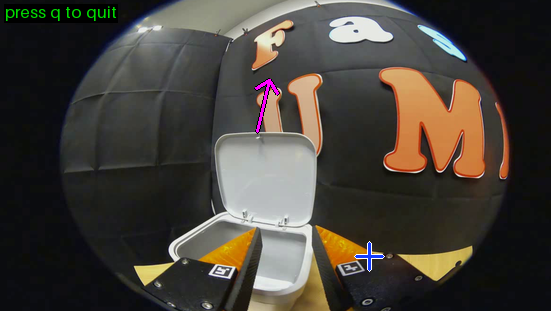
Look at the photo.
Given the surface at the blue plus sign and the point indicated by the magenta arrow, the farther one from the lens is the point indicated by the magenta arrow.
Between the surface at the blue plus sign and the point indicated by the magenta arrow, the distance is 635 mm.
